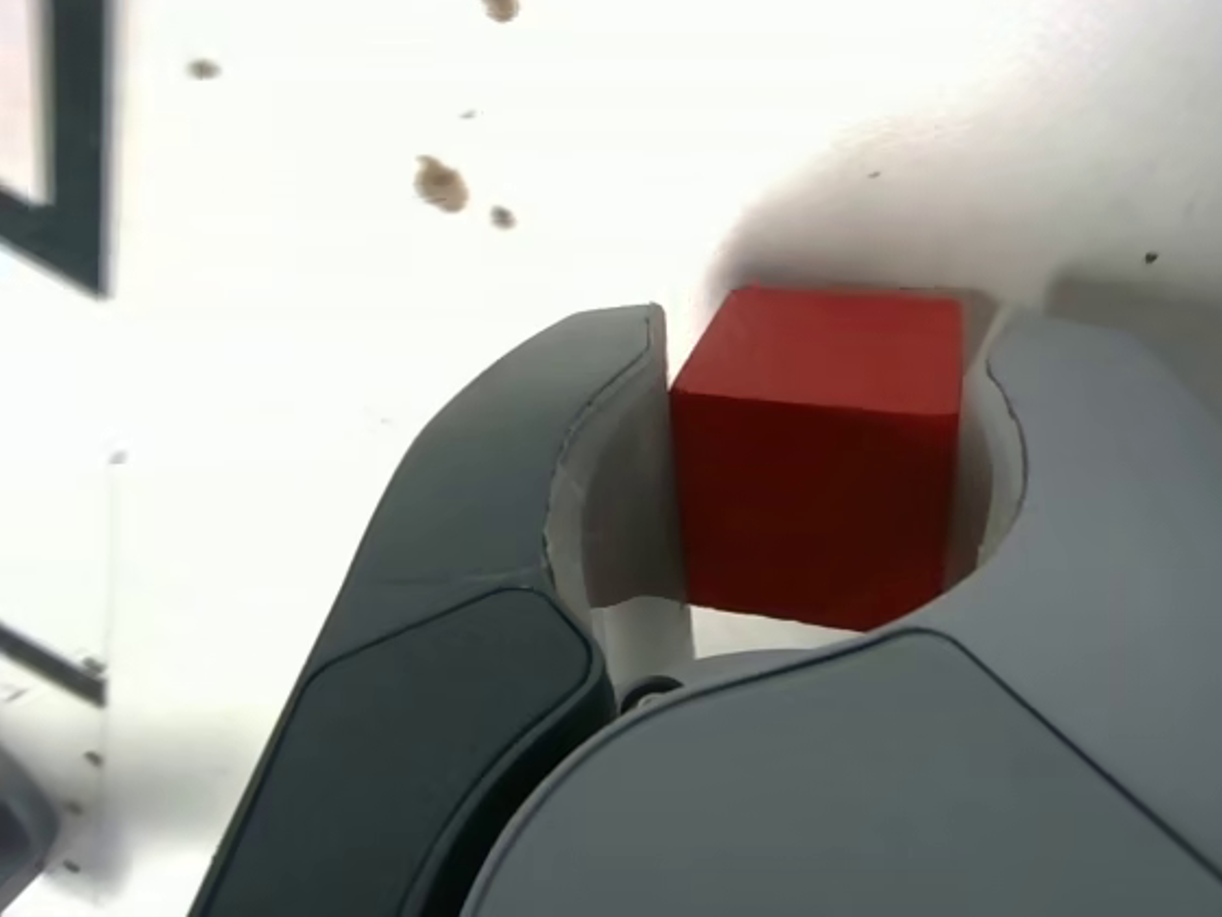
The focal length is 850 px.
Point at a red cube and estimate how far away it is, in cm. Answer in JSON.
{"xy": [837, 515], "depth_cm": 12.2}
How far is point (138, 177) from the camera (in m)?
0.193
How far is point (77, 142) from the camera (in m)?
0.193
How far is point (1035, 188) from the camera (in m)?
0.140
